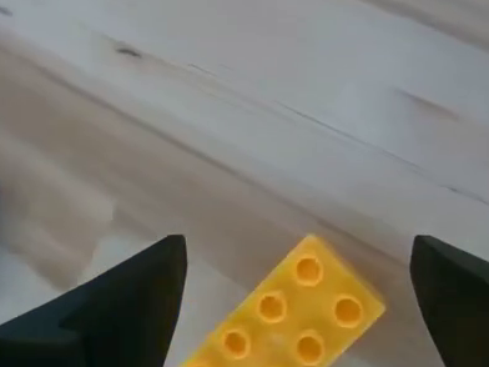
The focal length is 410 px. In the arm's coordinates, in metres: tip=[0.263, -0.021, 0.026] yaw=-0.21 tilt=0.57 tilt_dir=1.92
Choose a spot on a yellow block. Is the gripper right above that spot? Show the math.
Yellow block: pixel (282, 325)
Where the gripper would land: (312, 250)
Offset right in the picture ≈ -0.009 m
Offset up in the picture ≈ -0.023 m
Picture right, in the arm's axes = (cos(yaw), sin(yaw)) = (cos(-0.21), sin(-0.21)) = (0.978, -0.208)
Picture up, in the arm's axes = (-sin(yaw), cos(yaw)) = (0.208, 0.978)
Move = offset right × picture right + offset up × picture up = -0.009 × (0.978, -0.208) + (-0.023) × (0.208, 0.978) = (-0.014, -0.021) m
New position = tip + move = (0.263, -0.021) + (-0.014, -0.021) = (0.249, -0.042) m
Length of the move = √((-0.014)² + (-0.021)²) = 0.025 m
Lined up (within 0.02 m)? 0.025 ≥ 0.02, so no
